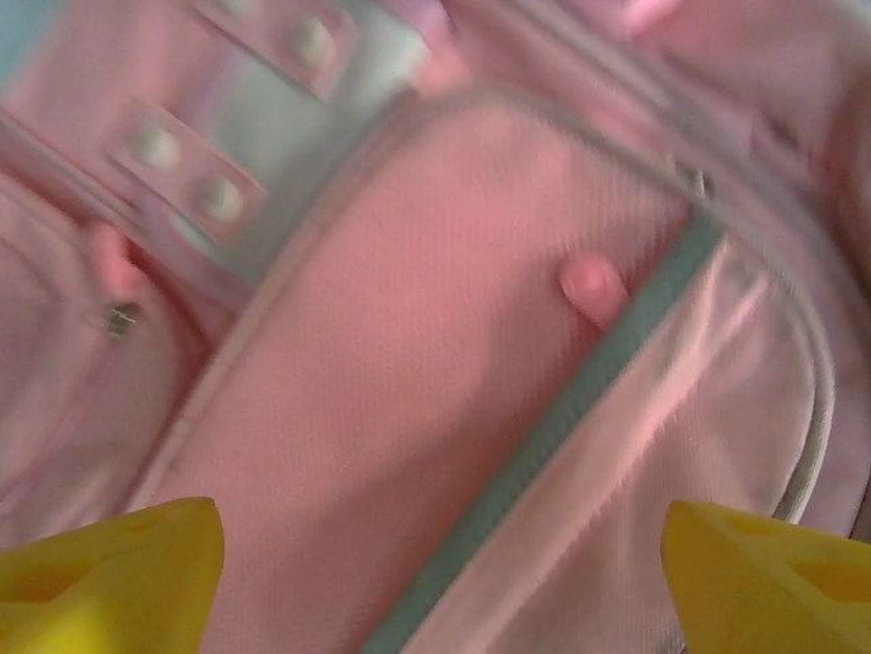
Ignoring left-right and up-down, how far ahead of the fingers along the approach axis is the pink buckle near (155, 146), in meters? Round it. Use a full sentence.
The forward distance from the fingertips along the tool axis to the pink buckle near (155, 146) is 0.12 m.
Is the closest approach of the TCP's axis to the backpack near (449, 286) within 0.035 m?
yes
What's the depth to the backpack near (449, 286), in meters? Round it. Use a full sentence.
The backpack near (449, 286) is at a depth of 0.15 m.
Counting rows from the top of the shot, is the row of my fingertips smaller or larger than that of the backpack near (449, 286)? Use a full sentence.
The row number is larger for the fingertips.
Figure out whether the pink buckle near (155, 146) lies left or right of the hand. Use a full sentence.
Horizontally, the pink buckle near (155, 146) is offset from the gripper to the left.
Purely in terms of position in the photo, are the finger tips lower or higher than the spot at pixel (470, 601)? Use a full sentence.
The finger tips are higher in the photo.
